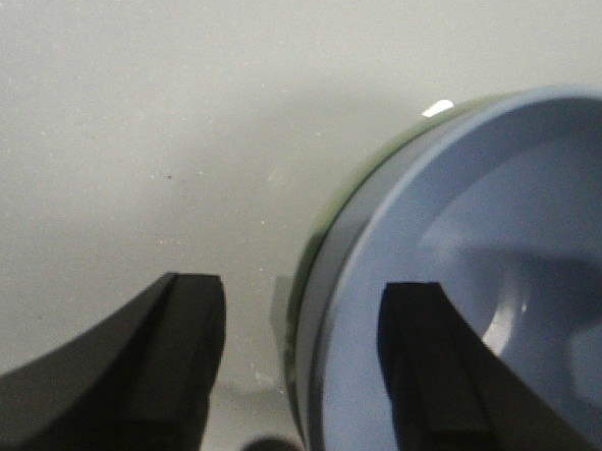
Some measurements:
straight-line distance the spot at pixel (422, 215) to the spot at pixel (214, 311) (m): 0.09
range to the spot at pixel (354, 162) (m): 0.18
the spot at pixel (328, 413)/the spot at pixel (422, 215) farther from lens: spot at pixel (422, 215)
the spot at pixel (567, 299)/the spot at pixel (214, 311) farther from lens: spot at pixel (567, 299)
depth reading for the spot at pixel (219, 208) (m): 0.18
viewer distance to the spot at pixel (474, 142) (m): 0.14
